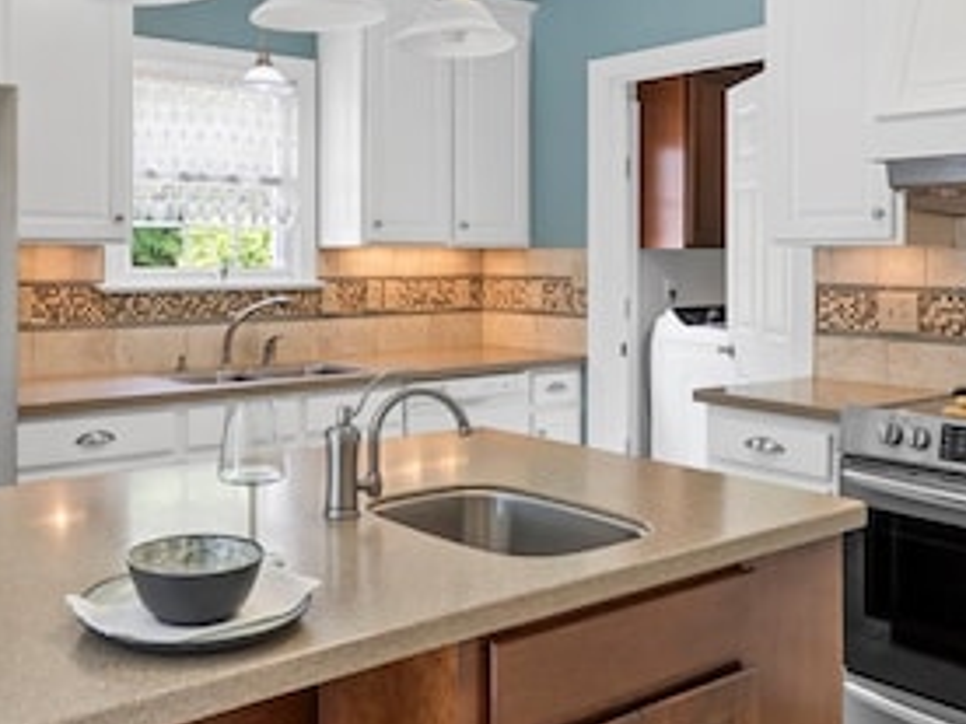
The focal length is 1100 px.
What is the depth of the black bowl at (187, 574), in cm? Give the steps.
Edge pixels: (126, 559), (265, 559)
Actual size ≈ 16.1 cm
Size in the image = 265 - 126 = 139 px
Distance from the camera = focal length * actual size / size in the image = 1100 * 16.1 / 139 = 127.4 cm
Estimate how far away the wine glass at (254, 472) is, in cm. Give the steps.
Edge pixels: (253, 397), (253, 542)
Actual size ≈ 22.0 cm
Size in the image = 542 - 397 = 145 px
Distance from the camera = focal length * actual size / size in the image = 1100 * 22.0 / 145 = 166.9 cm
